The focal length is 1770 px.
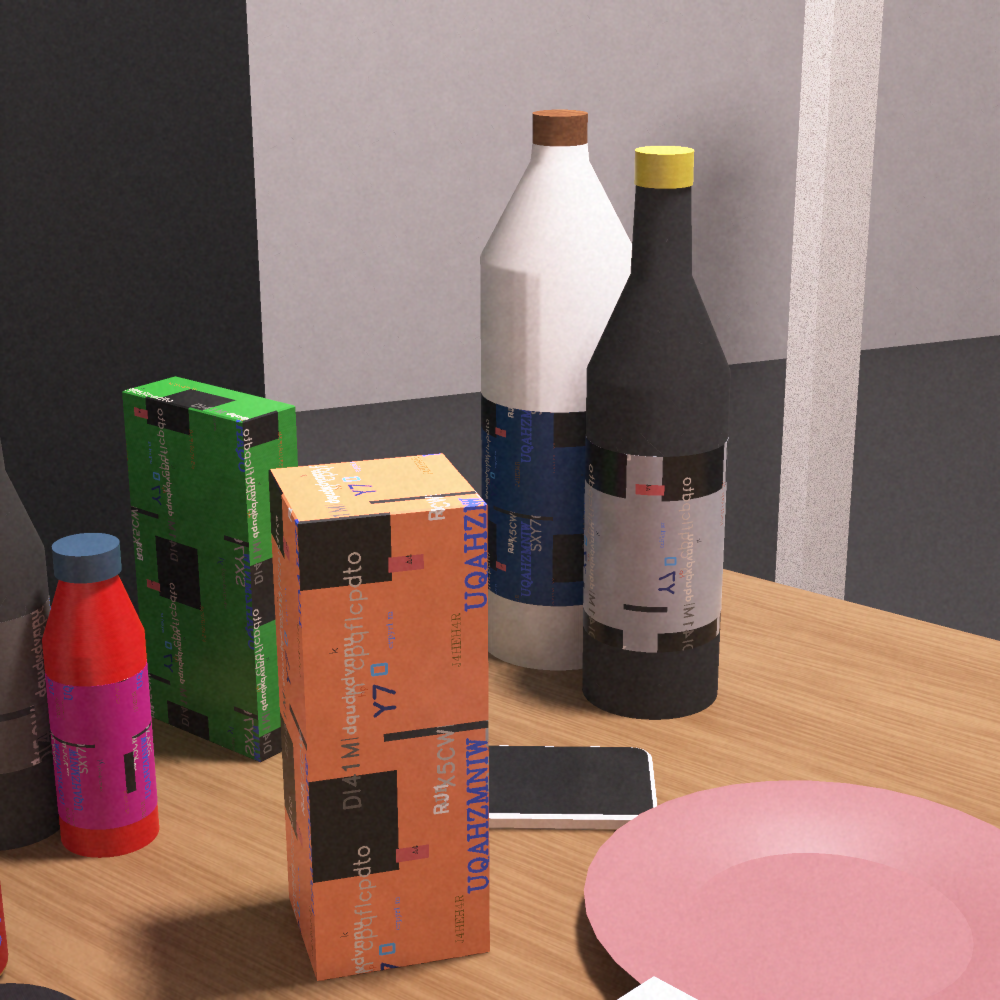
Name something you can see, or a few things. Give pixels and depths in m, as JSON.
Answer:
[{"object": "bottle", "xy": [99, 703], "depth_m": 0.802}]

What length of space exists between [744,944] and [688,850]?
0.07 meters

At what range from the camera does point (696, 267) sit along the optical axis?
163.64 inches

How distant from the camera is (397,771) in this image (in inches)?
28.06

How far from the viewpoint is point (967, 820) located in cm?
82.5

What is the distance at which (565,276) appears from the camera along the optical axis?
3.103 feet

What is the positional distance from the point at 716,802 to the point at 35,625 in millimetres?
329

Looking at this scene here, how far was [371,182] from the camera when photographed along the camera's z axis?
3805 mm

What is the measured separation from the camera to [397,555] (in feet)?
2.24

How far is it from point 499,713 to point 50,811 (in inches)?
9.84

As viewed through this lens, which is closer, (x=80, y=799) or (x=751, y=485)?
(x=80, y=799)

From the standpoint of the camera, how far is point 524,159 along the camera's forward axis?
391.6 cm

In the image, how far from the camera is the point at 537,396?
3.181 feet

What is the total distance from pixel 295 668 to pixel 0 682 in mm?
178

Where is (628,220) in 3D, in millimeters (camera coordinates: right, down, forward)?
(294, -639, 4055)

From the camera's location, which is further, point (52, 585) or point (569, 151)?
point (52, 585)

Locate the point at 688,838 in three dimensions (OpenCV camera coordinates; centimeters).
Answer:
(8.7, 15.7, 82.0)
